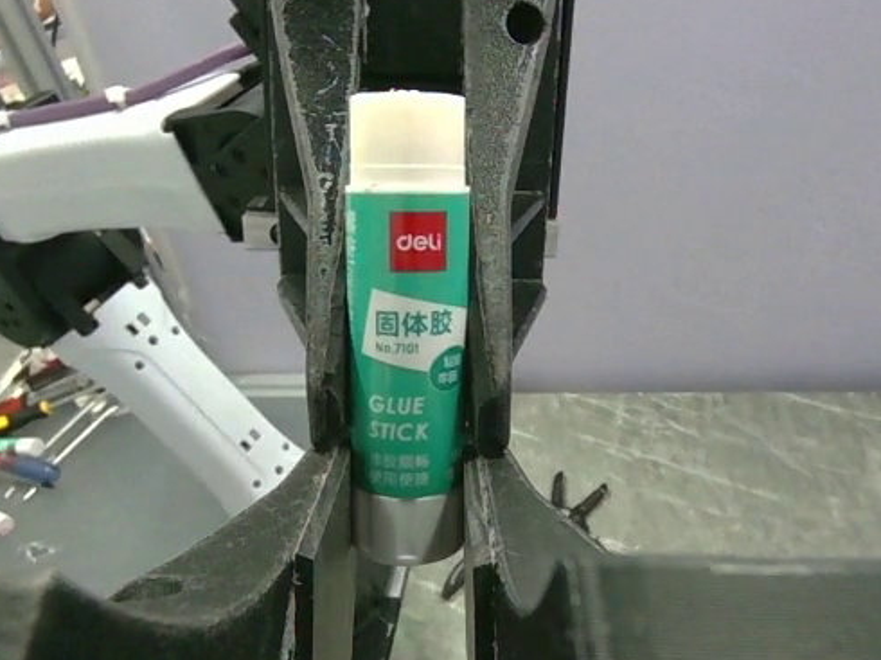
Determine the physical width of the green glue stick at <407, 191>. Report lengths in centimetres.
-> 1.8 cm
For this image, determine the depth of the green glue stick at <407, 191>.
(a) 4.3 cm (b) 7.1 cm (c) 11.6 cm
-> (c) 11.6 cm
